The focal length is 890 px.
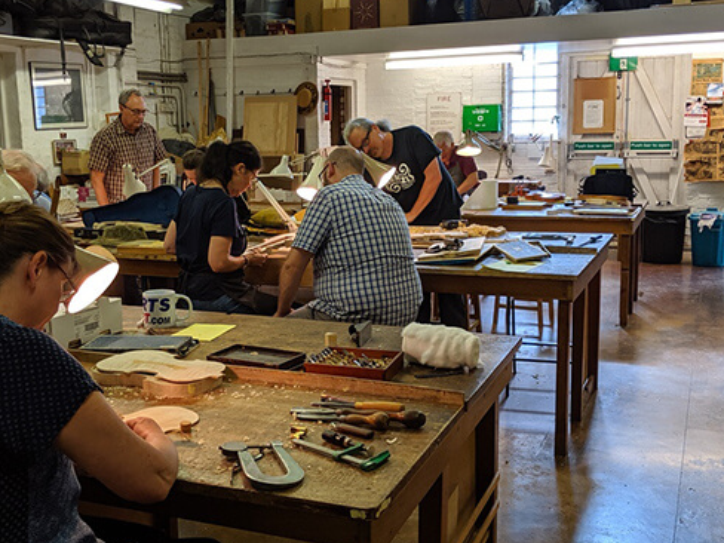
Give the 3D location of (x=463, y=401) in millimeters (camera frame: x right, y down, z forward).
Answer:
(269, 345, 2381)

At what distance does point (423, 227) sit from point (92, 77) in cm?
508

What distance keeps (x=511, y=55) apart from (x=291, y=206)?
2.94 metres

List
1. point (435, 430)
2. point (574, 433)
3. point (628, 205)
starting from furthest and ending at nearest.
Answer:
point (628, 205)
point (574, 433)
point (435, 430)

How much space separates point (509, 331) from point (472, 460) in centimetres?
399

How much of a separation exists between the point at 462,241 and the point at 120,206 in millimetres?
2327

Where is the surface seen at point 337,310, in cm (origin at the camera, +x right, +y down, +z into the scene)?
(-11, 17, 390)

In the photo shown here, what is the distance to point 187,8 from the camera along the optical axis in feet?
36.5

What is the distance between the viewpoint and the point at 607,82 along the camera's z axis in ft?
36.8

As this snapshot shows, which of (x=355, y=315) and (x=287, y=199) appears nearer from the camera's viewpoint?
(x=355, y=315)

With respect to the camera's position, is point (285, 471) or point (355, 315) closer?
point (285, 471)

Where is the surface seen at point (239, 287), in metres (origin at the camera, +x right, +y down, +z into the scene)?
(-0.64, 0.08, 4.59)

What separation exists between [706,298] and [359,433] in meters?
7.01

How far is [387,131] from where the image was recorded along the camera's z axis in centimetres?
631

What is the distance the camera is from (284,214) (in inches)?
229

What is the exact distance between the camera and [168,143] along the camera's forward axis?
33.3 feet

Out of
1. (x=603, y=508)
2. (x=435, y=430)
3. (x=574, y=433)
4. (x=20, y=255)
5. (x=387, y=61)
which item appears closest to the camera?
(x=20, y=255)

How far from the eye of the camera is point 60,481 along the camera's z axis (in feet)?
5.81

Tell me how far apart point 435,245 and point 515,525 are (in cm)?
178

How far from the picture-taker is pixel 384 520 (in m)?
1.85

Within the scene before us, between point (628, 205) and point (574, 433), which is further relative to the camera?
point (628, 205)

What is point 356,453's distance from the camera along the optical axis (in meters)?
2.04

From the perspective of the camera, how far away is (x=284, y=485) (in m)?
1.85
